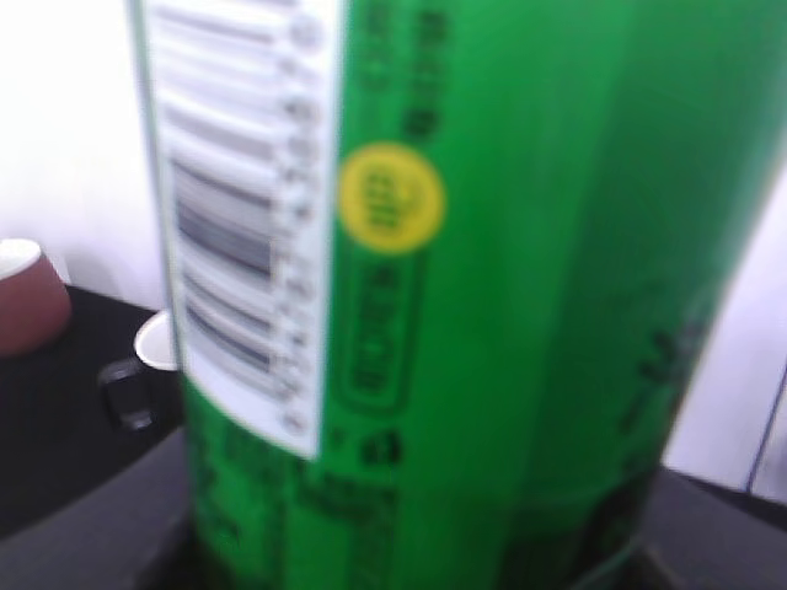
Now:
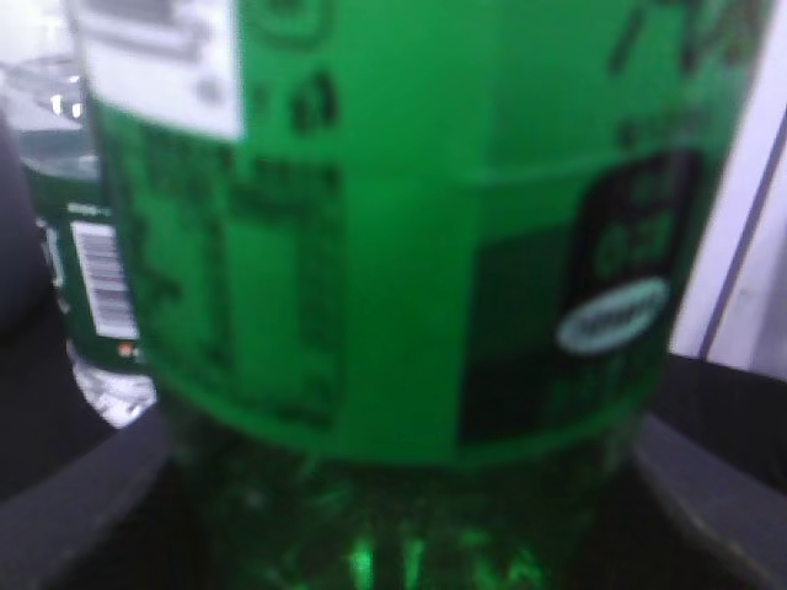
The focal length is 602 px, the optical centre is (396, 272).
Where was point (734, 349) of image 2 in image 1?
[764, 486]
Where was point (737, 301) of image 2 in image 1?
[763, 463]
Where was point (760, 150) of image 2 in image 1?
[766, 398]
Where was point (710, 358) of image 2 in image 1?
[753, 492]
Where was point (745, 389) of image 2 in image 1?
[768, 511]
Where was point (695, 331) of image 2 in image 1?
[742, 475]
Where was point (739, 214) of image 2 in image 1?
[759, 424]
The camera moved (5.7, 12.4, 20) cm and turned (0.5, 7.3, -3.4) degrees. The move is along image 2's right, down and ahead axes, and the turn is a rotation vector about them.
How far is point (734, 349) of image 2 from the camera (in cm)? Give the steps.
Same point in image 1: (764, 486)
Lens distortion: small
With the camera's turn undone = (764, 486) rotated by (-0.5, -7.3, 3.4) degrees = (654, 496)
Parallax in y = 496 - 349 = 147 px
Pixels from centre = 496 - 272 = 224 px
Depth = (focal length * move down - pixels from centre * move ahead) / parallax = (602 * 12.4 - 224 * 20) / 147 = (7464.8 - 4480) / 147 = 2984.8 / 147 = 20.3 cm
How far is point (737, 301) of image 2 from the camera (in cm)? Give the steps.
Same point in image 1: (763, 463)
Lens distortion: small
With the camera's turn undone = (763, 463) rotated by (-0.5, -7.3, 3.4) degrees = (655, 474)
Parallax in y = 474 - 301 = 173 px
Pixels from centre = 474 - 272 = 202 px
Depth = (focal length * move down - pixels from centre * move ahead) / parallax = (602 * 12.4 - 202 * 20) / 173 = (7464.8 - 4040) / 173 = 3424.8 / 173 = 19.8 cm
